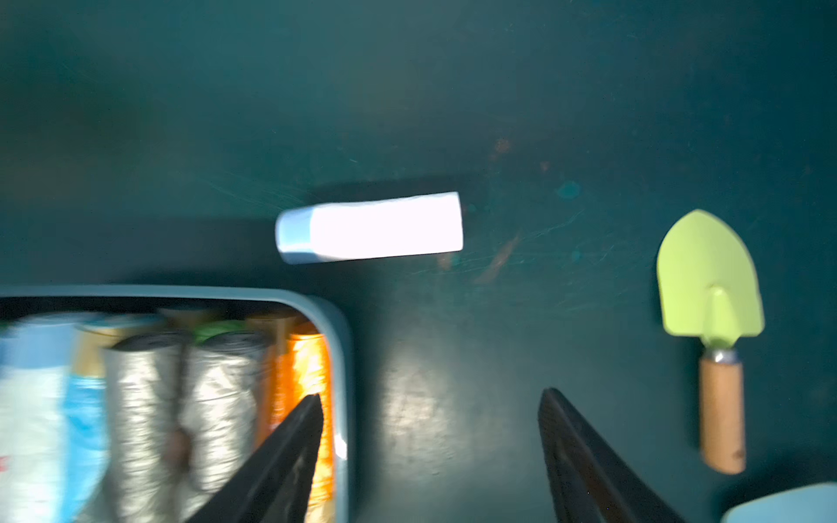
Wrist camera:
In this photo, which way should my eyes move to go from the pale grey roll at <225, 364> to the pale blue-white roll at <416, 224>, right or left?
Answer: right
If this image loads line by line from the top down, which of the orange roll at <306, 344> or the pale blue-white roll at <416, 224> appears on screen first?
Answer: the pale blue-white roll
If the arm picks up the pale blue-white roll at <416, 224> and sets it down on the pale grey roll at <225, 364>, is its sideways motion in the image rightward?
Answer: no
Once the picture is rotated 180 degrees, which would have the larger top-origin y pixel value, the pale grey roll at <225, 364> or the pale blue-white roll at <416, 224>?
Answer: the pale blue-white roll
